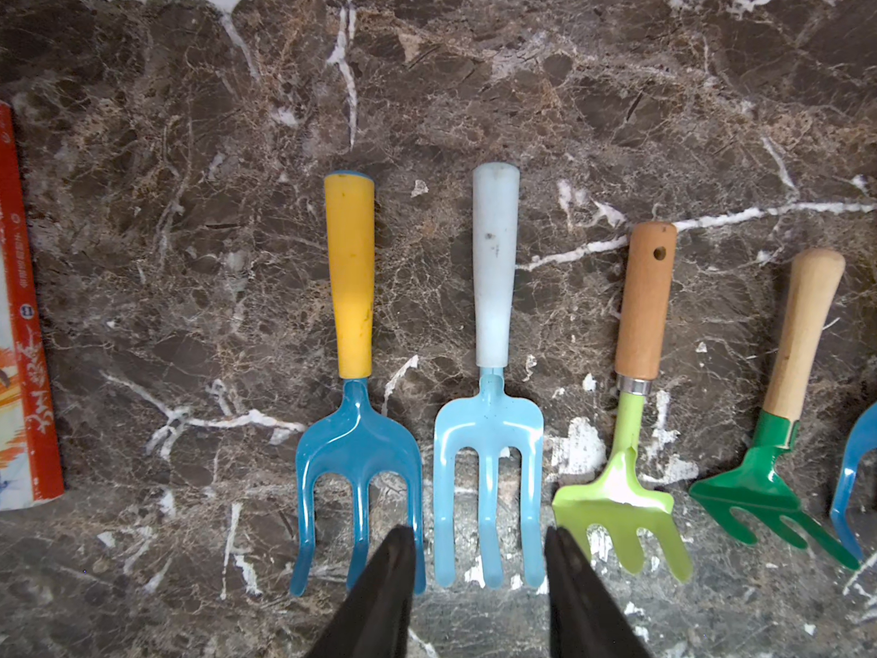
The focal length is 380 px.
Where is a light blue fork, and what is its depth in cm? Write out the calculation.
Location: (488, 422)
Endpoints: (486, 163), (489, 586)
Span in pixels = √((489 − 486)² + (586 − 163)²) = 423 px
True span ≈ 21.7 cm
Depth = focal length × true span / span in pixels = 380 × 21.7 / 423 = 19.5 cm
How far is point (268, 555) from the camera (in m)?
0.224
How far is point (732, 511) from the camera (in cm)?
22.4
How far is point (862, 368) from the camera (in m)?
0.235
